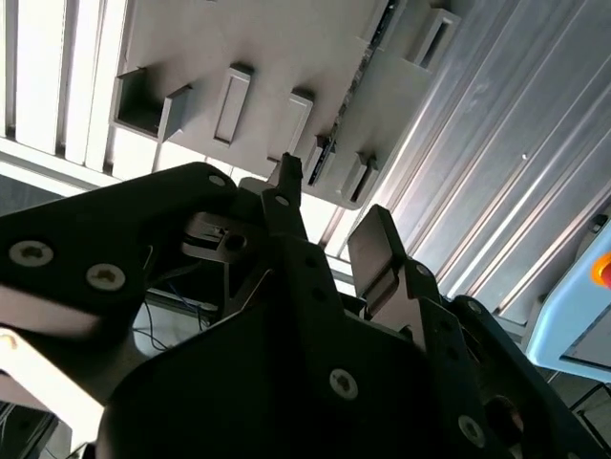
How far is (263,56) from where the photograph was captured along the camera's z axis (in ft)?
0.870

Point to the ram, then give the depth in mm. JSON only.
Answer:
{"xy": [355, 77], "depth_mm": 261}

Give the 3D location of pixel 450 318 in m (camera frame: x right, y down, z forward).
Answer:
(0.038, 0.024, 0.099)

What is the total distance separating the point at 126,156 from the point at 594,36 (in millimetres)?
360

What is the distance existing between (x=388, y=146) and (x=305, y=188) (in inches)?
2.92

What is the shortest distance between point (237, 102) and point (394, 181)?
141mm

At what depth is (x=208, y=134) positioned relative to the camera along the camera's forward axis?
0.967ft

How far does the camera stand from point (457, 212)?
0.329 meters

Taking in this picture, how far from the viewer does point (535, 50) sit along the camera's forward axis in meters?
0.262

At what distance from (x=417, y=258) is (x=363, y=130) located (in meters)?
0.136

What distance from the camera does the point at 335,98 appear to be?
0.912ft

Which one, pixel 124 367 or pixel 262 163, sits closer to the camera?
pixel 124 367

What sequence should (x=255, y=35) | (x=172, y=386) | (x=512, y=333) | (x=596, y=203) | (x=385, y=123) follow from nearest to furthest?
(x=172, y=386)
(x=255, y=35)
(x=385, y=123)
(x=596, y=203)
(x=512, y=333)

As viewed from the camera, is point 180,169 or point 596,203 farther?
point 596,203

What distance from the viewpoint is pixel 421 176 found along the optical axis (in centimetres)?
31.2

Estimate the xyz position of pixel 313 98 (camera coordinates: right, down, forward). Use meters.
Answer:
(0.007, -0.095, 0.278)

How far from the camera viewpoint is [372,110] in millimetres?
282

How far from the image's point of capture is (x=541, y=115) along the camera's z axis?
0.933ft
